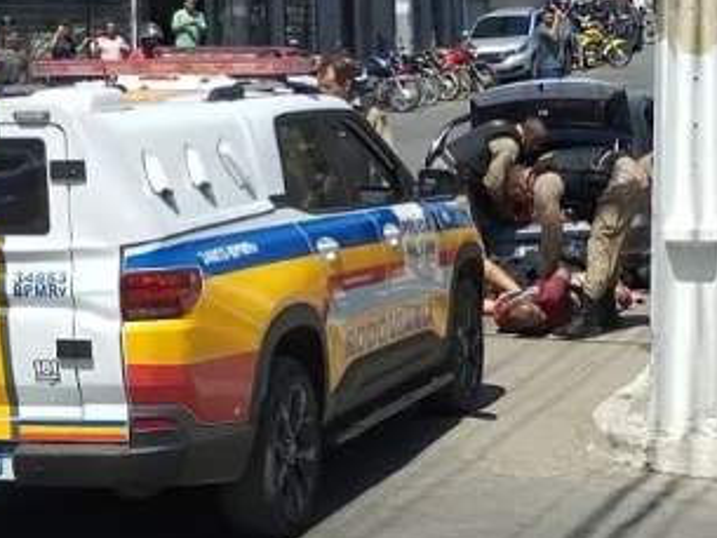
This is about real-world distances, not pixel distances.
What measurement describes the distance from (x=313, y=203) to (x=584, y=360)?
412 cm

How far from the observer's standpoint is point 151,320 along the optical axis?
24.8 feet

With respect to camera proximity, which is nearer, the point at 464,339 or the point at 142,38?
the point at 464,339

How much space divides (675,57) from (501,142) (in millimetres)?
4050

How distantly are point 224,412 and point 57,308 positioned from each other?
72 centimetres

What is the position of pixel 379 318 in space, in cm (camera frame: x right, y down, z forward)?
(10, 22, 949)

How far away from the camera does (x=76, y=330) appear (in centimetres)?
761

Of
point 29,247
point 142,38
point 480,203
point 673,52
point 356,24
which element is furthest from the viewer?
point 356,24

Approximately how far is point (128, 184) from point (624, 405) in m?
3.96

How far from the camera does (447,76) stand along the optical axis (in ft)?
126

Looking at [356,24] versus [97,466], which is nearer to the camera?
[97,466]

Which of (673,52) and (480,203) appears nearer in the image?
(673,52)

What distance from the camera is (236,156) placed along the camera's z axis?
8570 millimetres

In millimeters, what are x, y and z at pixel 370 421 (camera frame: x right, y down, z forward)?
(56, 685, 9426)

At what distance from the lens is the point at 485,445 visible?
10.4 m

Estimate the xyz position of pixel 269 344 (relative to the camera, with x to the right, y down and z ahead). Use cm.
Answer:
(-34, 29, 810)

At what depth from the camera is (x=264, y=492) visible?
8134mm

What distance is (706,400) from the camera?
9.74 meters

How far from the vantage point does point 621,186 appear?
12.8m

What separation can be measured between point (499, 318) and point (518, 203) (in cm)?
79

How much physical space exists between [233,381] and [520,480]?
2.13 meters

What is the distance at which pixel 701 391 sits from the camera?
9.75 metres

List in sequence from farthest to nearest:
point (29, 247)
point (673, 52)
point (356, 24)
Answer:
point (356, 24) → point (673, 52) → point (29, 247)
